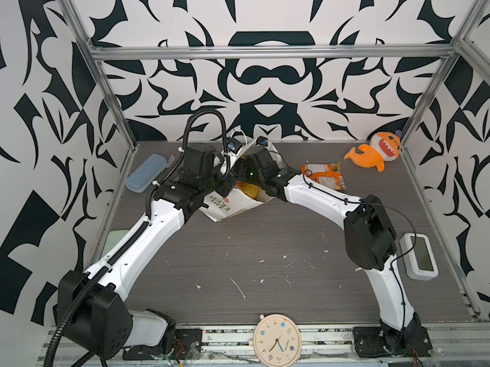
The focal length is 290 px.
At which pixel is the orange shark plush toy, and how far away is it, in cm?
(385, 146), 111.2 cm
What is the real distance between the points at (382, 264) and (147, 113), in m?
1.00
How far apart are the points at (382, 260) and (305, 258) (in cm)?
36.3
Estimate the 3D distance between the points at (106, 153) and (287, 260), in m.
0.78
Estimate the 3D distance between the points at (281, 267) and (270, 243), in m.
0.09
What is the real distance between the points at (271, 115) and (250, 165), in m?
0.48
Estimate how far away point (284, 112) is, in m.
1.17
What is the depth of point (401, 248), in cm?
92.4
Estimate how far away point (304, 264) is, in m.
0.90
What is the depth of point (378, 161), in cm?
113.6
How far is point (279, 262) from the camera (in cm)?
90.0
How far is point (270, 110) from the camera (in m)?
1.17
